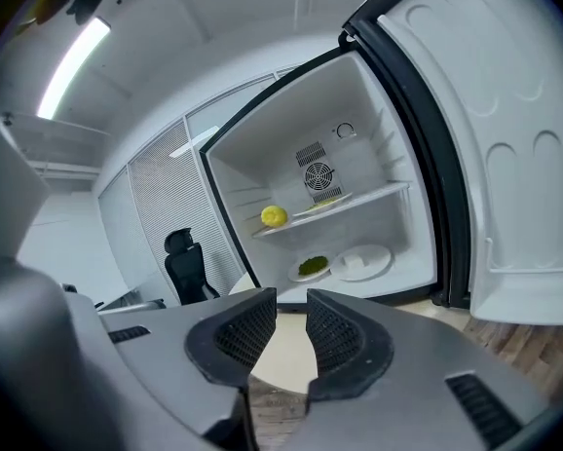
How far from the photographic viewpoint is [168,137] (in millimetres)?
1346

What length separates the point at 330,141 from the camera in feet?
1.209

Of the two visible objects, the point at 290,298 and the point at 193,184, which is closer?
the point at 290,298

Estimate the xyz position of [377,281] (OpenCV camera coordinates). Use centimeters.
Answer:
(19.5, 11.6, 25.8)

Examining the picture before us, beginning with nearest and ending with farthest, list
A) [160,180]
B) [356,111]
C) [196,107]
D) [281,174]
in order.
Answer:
1. [356,111]
2. [281,174]
3. [196,107]
4. [160,180]

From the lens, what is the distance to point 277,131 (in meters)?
0.324

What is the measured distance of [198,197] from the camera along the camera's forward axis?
140.6 cm

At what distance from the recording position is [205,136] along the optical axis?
51.90 inches

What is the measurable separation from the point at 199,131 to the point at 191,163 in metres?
0.355

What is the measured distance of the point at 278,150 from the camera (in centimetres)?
43.1

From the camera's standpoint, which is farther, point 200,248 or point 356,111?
point 200,248

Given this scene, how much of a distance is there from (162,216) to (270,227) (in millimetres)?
1774

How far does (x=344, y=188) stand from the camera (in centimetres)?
39.1

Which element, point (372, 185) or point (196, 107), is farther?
point (196, 107)

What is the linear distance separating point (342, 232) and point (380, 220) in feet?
0.388

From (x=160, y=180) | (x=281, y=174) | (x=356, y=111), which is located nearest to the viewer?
(x=356, y=111)

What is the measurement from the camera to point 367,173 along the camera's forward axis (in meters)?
0.349

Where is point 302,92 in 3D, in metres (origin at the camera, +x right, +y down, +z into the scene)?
(0.035, -0.244, 0.209)

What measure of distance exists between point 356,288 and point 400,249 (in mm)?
156

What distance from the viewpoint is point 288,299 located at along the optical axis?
13.53 inches

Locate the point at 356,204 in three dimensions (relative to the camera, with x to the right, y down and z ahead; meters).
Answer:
(0.135, -0.038, 0.242)

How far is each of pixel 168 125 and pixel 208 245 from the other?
1542mm

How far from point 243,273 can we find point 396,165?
152.1 cm
